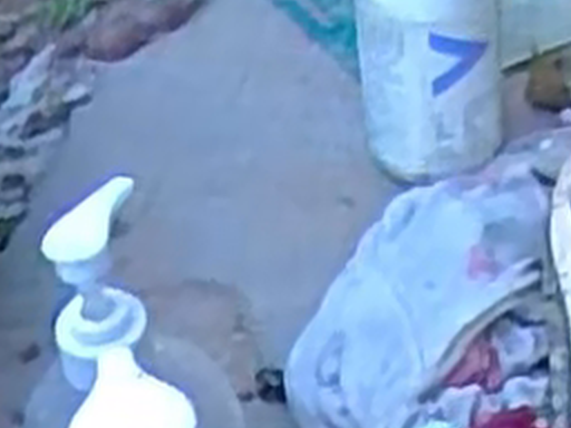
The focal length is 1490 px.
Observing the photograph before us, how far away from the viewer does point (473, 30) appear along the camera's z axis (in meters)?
0.663

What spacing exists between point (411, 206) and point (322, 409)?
0.320ft

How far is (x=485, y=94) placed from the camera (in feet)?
2.248

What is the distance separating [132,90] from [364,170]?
0.170m

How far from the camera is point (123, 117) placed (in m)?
0.827

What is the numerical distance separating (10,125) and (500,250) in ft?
1.358

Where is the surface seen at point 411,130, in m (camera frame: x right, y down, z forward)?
(0.059, -0.039, 0.692)

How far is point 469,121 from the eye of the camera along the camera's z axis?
0.686 metres

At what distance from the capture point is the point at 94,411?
0.420 m

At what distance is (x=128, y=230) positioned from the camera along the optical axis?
69.8 cm

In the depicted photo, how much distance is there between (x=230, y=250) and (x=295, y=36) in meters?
0.181

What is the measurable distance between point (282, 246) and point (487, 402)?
155 mm

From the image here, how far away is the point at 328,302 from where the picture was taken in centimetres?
61.8

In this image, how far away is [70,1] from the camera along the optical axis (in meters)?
1.010

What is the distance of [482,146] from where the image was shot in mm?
703

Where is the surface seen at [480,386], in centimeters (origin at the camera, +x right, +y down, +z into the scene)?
(7.7, 6.8, 58.1)

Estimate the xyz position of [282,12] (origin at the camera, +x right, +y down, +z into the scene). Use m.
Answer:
(-0.002, -0.117, 0.865)
